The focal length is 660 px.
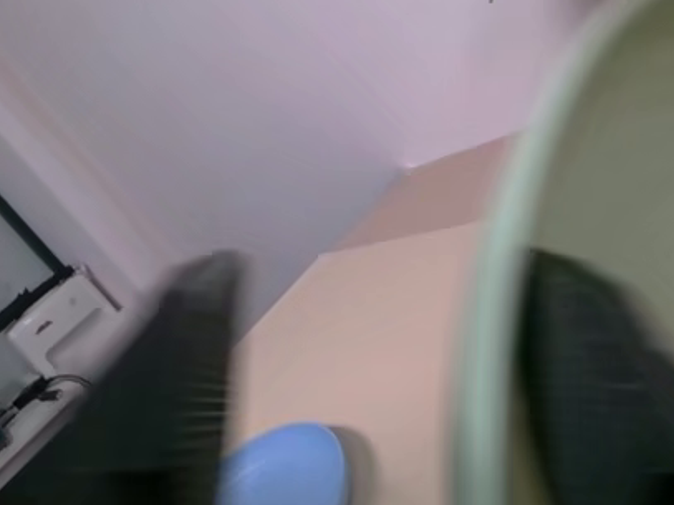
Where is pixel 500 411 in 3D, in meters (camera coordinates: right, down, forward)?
(0.020, 0.019, 0.081)

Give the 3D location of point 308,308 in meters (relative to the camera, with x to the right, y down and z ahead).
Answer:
(-0.033, 0.066, 0.774)

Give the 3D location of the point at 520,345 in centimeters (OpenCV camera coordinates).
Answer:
(2.3, 1.2, 8.5)

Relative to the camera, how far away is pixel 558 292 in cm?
8.1

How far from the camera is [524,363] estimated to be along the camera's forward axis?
0.274ft

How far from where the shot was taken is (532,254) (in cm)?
8.9

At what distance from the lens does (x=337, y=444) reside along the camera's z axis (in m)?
0.46

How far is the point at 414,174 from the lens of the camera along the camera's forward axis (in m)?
0.94

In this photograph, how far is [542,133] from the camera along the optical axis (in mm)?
93

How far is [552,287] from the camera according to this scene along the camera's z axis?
8.2cm

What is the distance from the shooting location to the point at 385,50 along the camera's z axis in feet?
2.74

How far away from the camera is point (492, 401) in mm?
81
